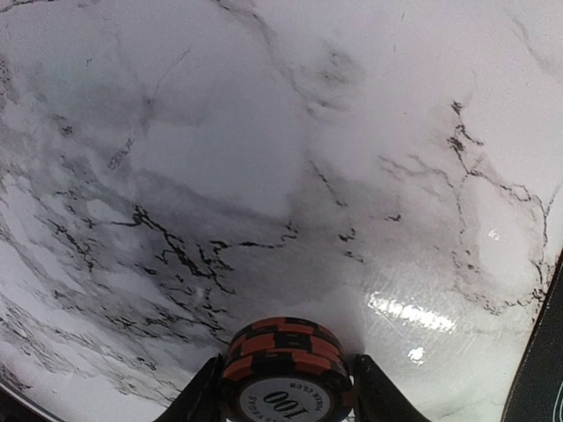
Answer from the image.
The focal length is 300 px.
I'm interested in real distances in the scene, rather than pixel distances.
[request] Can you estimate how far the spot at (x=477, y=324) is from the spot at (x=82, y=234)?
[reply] Looks like 0.140 meters.
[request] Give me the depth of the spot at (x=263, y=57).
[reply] Somewhere near 0.065 meters.
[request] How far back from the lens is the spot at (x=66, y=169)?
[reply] It's 0.073 meters away.
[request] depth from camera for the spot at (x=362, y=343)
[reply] I'd say 0.090 meters.
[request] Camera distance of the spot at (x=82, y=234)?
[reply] Its depth is about 0.079 meters.
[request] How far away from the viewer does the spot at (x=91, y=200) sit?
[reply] I'd estimate 0.076 meters.
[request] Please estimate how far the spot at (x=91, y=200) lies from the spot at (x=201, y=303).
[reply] About 0.046 meters apart.
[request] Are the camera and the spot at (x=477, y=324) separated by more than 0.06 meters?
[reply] yep
